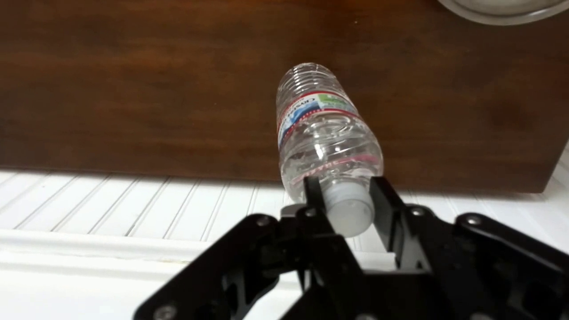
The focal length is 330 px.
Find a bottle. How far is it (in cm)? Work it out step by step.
Position in the image: (329, 146)
Opposite edges: (279, 153), (379, 146)
Span in pixels = √((379 - 279)² + (153 - 146)²) = 100 px
Physical span ≈ 6.1 cm
Distance from the camera = focal length × physical span / span in pixels = 330 × 6.1 / 100 = 20.1 cm
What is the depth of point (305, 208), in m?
0.130
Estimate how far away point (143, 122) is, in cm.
41.4
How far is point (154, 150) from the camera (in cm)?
43.3
